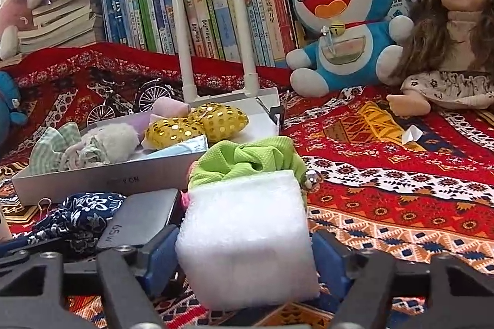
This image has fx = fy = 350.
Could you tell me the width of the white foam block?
approximately 5.1 cm
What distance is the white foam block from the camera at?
approximately 12.6 cm
